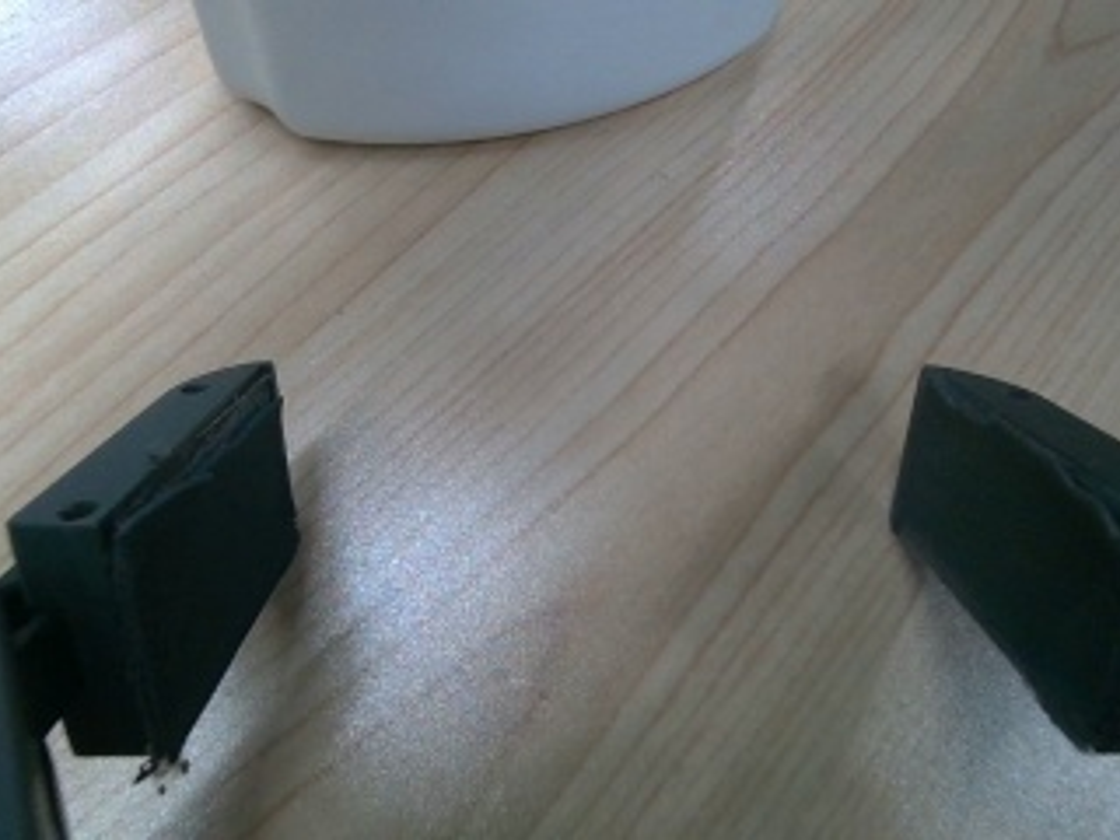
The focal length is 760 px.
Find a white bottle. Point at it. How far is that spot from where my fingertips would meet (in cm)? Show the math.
Where the fingertips would meet: at (614, 434), depth ≈ 11.2 cm
White bottle: at (372, 71), depth ≈ 12.2 cm
Forward = object depth - fingertip depth = 12.2 - 11.2 = 1.0 cm
Right of the fingertips ≈ -3.8 cm
Down from the fingertips ≈ -5.8 cm
Straight-line distance = sqrt(forward^2 + right^2 + down^2) = sqrt(1.0^2 + (-3.8)^2 + (-5.8)^2) = 7.0 cm
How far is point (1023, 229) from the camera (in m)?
0.125
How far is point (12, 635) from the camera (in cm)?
5.9
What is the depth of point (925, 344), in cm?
11.5
